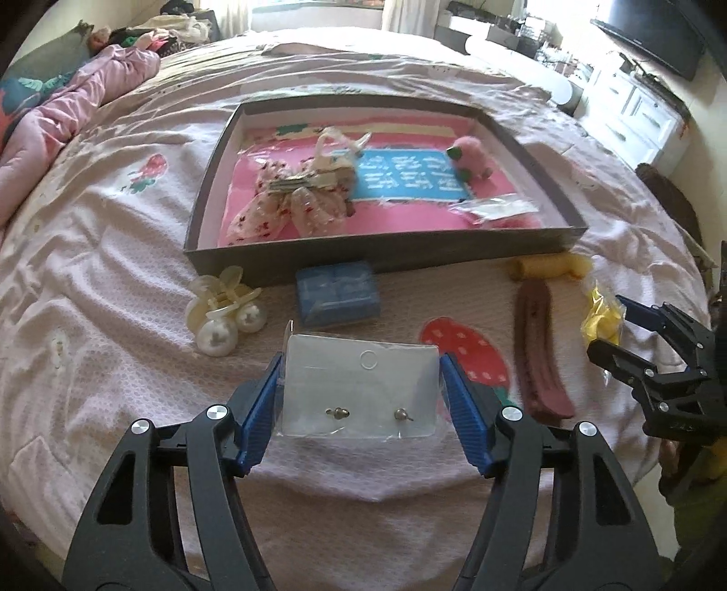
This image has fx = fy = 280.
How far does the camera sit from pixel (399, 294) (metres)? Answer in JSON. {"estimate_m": 0.167}
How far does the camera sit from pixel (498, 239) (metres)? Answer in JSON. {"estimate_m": 0.166}
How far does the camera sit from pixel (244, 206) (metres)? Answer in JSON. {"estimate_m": 0.196}
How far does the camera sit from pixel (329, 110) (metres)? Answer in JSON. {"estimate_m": 0.273}
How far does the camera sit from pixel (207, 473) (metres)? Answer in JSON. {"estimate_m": 0.047}
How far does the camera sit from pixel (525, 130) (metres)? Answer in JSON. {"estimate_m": 0.349}
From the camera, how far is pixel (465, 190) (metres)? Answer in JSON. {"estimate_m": 0.234}
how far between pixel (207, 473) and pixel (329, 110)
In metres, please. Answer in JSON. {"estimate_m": 0.335}
